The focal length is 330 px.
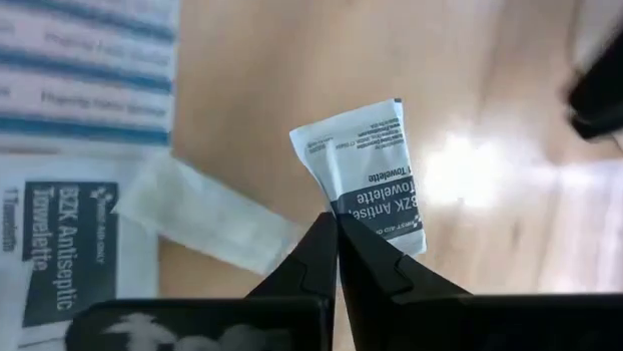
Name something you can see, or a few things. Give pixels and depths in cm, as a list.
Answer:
- antiseptic towelette packet (366, 178): 11.0 cm

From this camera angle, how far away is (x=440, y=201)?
0.170 metres

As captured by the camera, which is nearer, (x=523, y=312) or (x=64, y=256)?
(x=523, y=312)

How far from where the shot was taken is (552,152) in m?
0.242

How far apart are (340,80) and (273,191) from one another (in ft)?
0.179

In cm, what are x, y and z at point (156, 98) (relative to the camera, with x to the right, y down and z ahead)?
(-4.7, -2.3, 9.8)

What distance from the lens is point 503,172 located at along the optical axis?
0.204m

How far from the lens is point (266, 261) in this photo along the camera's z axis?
11.7cm

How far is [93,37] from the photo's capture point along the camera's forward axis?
0.090 metres

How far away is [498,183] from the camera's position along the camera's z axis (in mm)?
200

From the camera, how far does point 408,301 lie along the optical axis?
0.179ft

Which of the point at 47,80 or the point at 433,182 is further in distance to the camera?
the point at 433,182

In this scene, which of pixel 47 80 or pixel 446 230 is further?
pixel 446 230

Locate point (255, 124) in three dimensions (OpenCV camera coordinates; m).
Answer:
(-0.020, -0.018, 0.116)

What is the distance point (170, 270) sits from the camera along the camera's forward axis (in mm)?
99

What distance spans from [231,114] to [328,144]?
0.112 ft

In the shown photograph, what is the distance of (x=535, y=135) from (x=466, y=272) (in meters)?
0.119

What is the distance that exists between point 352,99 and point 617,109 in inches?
3.34
